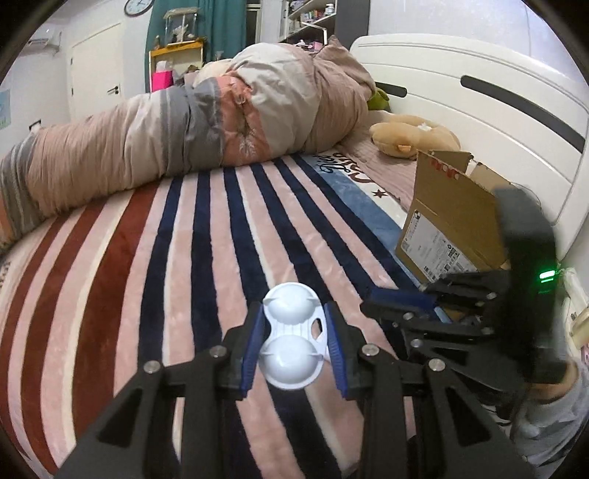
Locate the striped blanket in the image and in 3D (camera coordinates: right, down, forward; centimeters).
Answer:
[121, 280], at (-25.0, 4.5, 25.5)

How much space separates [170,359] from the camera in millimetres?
190

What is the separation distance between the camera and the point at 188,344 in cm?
20.7

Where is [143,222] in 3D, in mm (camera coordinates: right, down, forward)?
(-289, -52, 364)

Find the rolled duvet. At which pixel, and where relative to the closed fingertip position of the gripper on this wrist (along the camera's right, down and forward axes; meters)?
(177, 147), offset (-0.269, -0.270, 0.303)

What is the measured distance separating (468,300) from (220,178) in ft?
1.753

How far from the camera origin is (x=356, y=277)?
298 millimetres

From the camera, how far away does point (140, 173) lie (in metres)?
0.425

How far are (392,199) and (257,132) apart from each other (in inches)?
14.20

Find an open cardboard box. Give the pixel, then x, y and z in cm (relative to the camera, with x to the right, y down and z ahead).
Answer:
[447, 217], at (17.9, -3.7, 21.7)

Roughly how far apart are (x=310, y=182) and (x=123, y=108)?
0.513 meters

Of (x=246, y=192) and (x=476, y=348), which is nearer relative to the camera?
(x=476, y=348)

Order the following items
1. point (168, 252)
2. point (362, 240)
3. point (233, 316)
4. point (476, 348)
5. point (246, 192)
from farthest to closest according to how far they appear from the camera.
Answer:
point (246, 192)
point (362, 240)
point (168, 252)
point (233, 316)
point (476, 348)

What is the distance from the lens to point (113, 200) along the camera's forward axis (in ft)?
1.363

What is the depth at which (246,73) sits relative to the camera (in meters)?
0.426

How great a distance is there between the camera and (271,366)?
10.3cm

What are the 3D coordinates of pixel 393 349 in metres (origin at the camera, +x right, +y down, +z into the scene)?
(0.110, 0.111, 0.215)

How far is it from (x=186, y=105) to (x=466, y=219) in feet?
1.899

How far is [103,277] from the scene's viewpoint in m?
0.252

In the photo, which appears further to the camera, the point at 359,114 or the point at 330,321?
the point at 359,114
